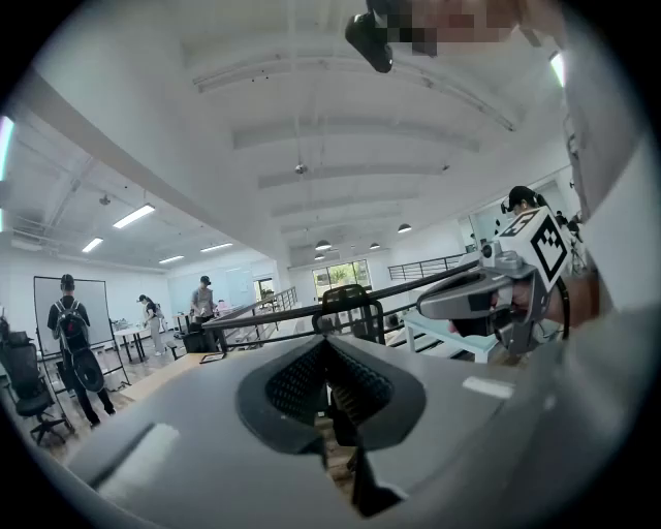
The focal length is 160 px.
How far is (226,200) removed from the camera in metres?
1.821

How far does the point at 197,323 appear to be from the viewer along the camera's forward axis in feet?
4.508

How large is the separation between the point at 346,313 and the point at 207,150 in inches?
87.39

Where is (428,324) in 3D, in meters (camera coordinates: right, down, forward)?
(0.743, 0.473, 0.988)

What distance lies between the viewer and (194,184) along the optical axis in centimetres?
112.8

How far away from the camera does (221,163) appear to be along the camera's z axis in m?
1.636

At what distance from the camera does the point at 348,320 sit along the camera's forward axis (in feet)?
3.523

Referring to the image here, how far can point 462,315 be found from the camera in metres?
0.129

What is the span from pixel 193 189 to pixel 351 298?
171.3 centimetres

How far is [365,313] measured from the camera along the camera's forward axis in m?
1.087

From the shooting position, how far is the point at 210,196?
141.2 cm

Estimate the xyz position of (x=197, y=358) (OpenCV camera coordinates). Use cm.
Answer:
(-101.8, 76.2, 88.9)

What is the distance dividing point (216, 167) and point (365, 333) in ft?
7.876

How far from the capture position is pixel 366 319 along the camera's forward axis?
1.073 metres

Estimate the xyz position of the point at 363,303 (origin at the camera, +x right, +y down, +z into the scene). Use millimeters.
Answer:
(256, 305, 1089)
